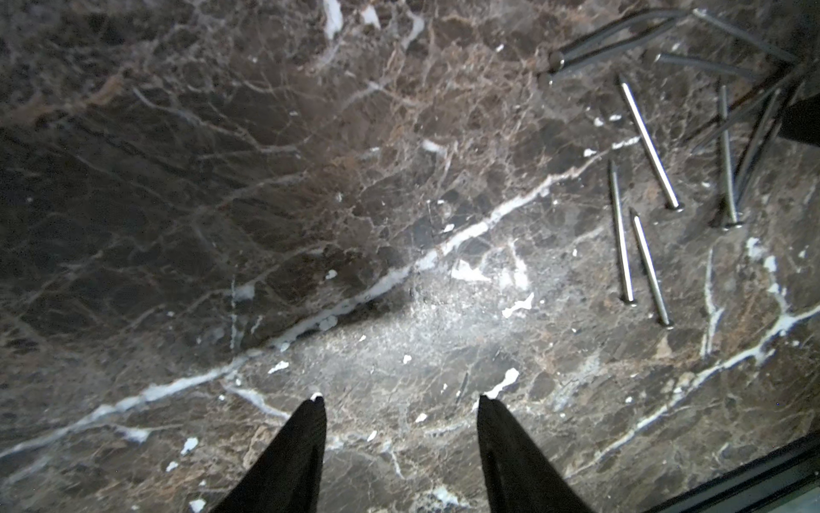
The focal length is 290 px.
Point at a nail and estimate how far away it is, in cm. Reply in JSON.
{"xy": [673, 204], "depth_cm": 15.1}
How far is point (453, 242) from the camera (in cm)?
13.2
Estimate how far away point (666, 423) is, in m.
0.19
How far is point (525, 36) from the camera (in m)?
0.12
